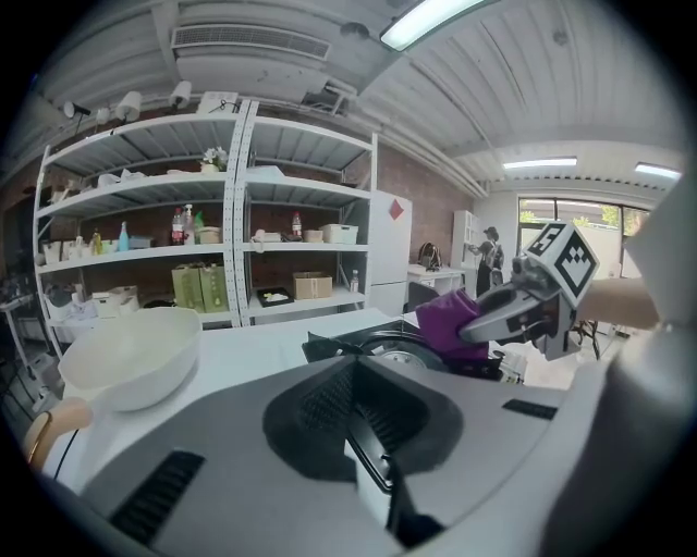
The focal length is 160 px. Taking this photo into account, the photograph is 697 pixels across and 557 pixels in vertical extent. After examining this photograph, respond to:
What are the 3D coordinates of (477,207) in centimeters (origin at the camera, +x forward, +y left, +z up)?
(346.6, -327.9, 182.1)

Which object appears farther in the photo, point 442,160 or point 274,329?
point 442,160

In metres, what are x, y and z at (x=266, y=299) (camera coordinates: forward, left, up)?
(1.084, 0.601, -0.161)

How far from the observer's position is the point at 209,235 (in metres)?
0.769

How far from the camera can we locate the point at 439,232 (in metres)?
2.848

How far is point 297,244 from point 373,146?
1026 millimetres

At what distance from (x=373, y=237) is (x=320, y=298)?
2.127 ft

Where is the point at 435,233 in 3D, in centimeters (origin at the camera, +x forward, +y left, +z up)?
(278.0, -154.0, 80.7)

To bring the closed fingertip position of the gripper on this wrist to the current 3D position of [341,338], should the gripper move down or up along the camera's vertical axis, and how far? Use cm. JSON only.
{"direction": "down", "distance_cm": 5.0}

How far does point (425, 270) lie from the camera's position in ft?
7.169

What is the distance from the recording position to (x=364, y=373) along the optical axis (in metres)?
0.097

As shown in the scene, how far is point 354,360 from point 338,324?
401 millimetres

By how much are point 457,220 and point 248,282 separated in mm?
3791

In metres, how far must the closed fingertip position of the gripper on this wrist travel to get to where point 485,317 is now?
0.158

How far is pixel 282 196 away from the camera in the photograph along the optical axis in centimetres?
126.5

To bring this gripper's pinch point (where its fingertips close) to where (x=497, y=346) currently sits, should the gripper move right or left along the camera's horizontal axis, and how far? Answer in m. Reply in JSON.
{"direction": "right", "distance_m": 0.251}

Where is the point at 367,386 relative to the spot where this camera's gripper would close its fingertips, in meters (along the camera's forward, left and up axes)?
(-0.017, -0.002, -0.017)

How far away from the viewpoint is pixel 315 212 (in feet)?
5.504

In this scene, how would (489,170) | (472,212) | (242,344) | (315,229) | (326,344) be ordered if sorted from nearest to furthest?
1. (326,344)
2. (242,344)
3. (315,229)
4. (489,170)
5. (472,212)

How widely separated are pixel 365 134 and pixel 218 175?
1878 millimetres

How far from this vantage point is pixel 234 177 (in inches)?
29.90

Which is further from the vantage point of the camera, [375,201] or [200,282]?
[375,201]

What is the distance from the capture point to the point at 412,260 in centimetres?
257.6

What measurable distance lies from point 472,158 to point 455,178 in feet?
1.739

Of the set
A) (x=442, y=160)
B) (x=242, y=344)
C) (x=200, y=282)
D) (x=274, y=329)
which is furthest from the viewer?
(x=442, y=160)

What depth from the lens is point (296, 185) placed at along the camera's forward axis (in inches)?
38.07

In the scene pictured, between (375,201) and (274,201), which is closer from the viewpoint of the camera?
(375,201)
